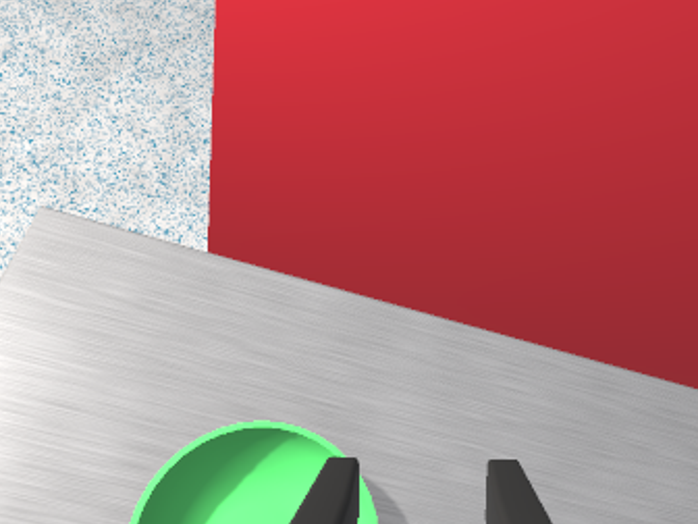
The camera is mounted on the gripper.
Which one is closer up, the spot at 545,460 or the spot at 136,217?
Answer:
spot at 545,460
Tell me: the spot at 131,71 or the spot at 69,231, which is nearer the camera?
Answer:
spot at 69,231
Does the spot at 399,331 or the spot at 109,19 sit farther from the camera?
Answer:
spot at 109,19
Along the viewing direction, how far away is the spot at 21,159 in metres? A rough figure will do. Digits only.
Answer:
1.4
